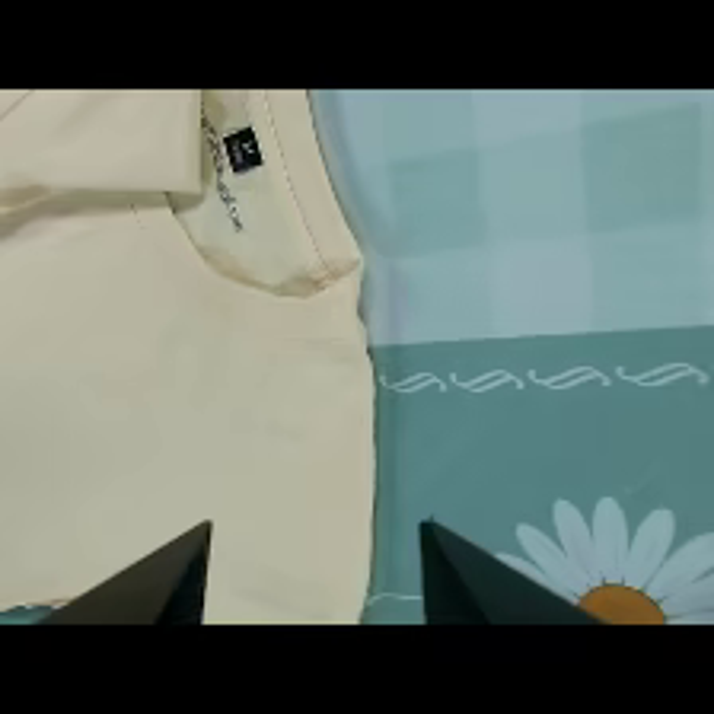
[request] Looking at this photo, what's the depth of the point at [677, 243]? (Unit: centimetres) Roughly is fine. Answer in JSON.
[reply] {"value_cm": 28}
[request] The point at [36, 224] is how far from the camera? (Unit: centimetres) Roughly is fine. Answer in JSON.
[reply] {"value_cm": 42}
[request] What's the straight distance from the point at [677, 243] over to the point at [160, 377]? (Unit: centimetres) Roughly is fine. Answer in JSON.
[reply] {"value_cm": 27}
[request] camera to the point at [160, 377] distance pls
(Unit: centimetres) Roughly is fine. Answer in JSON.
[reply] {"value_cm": 41}
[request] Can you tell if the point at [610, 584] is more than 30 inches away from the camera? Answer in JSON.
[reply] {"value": false}
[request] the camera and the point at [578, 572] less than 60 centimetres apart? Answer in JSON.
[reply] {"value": true}
